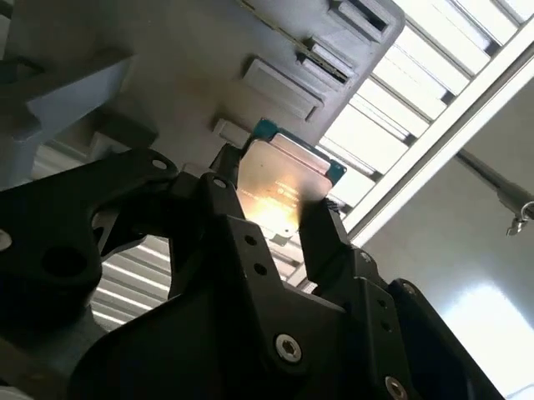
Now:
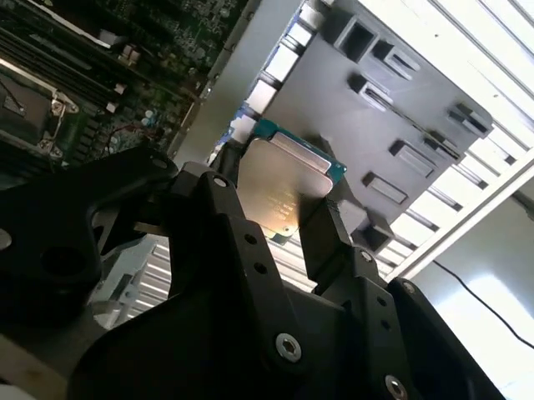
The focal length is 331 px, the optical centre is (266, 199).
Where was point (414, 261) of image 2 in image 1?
hidden
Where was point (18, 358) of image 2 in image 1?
on the gripper
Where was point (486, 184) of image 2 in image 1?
[415, 138]
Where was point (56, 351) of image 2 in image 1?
on the gripper
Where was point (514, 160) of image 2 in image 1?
[452, 97]
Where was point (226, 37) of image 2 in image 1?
out of view
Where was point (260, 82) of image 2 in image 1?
out of view
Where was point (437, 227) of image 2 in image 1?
[349, 207]
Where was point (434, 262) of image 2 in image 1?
hidden
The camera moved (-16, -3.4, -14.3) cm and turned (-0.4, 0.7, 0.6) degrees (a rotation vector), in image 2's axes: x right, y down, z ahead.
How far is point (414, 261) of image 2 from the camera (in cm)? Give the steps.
Match in image 1: hidden, so can't triangulate
Depth by eye ≈ 47.6 cm
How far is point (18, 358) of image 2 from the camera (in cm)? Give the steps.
Match in image 1: it moves with the camera, so can't triangulate
Depth by eye ≈ 5.4 cm
